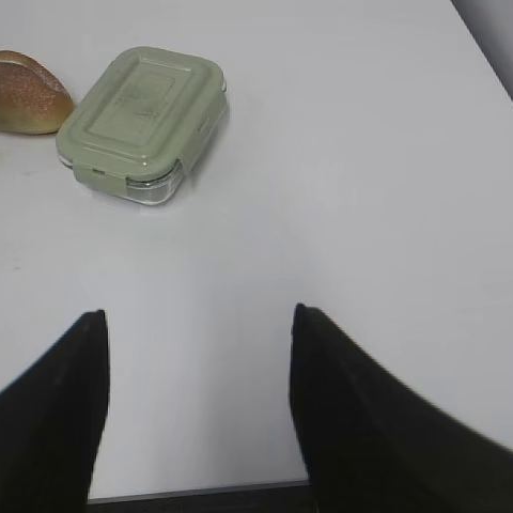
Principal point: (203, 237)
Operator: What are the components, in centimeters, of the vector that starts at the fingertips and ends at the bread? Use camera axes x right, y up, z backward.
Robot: (-16.8, 14.9, -32.7)
